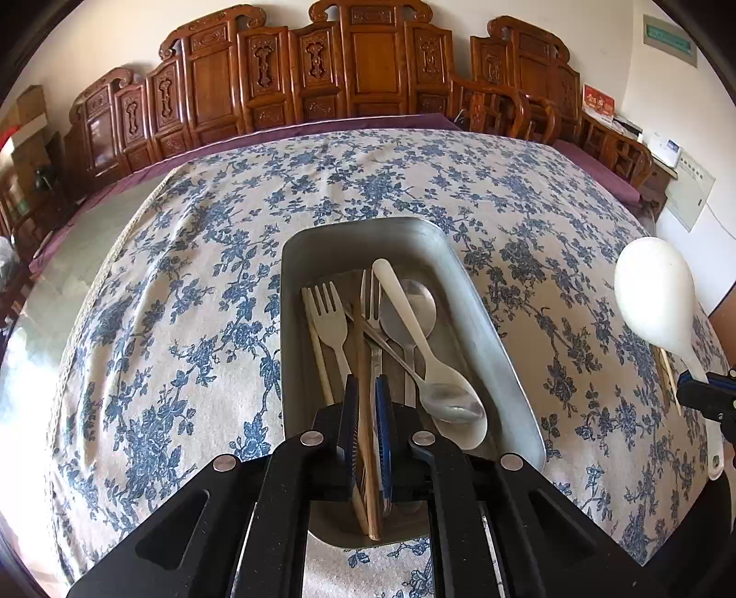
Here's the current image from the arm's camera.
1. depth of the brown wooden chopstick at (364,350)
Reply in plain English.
The brown wooden chopstick at (364,350) sits 20.1 cm from the camera.
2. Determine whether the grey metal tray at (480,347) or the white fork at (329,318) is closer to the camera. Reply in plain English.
Weighing the grey metal tray at (480,347) against the white fork at (329,318) for camera distance, the nearer is the grey metal tray.
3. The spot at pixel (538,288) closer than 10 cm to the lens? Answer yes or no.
No.
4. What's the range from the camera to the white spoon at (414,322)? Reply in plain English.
The estimated depth of the white spoon at (414,322) from the camera is 20.1 cm.
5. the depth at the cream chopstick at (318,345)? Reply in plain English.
The scene depth at the cream chopstick at (318,345) is 20.3 cm.
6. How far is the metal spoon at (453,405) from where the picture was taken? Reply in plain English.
The depth of the metal spoon at (453,405) is 16.2 cm.
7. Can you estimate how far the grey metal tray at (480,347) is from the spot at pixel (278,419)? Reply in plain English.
The straight-line distance between the spot at pixel (278,419) and the grey metal tray at (480,347) is 14.2 cm.
